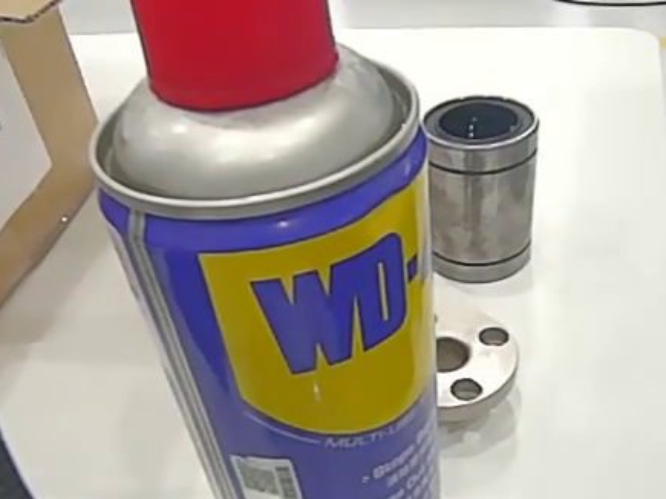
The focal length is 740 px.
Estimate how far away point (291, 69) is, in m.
0.121
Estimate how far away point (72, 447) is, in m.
0.297
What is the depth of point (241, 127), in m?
0.121
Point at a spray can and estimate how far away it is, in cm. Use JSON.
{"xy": [259, 175], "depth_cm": 12.0}
